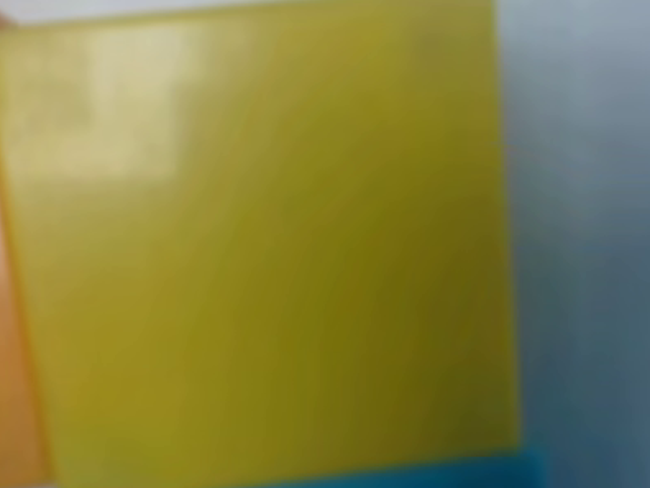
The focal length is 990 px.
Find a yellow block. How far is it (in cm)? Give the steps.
Position in the image: (256, 202)
Endpoints: (19, 273), (505, 223)
Size in pixels = sqrt((505 - 19)^2 + (273 - 223)^2) = 489 px
Physical size ≈ 4.4 cm
Depth = focal length * physical size / size in pixels = 990 * 4.4 / 489 = 8.9 cm
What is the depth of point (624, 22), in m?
0.123
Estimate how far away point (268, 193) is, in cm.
8.9
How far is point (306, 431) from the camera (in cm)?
9.3
